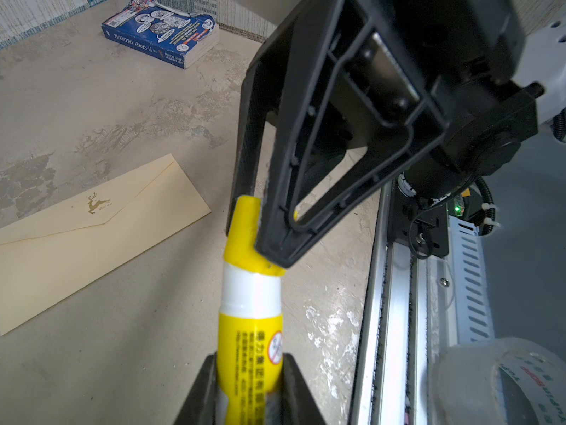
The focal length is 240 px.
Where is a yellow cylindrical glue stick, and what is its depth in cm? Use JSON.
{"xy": [250, 315], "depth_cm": 7.9}
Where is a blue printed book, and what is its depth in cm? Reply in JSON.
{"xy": [172, 34], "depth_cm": 46.5}
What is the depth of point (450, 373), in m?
0.21
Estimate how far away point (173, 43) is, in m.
0.45
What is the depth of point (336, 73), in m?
0.07
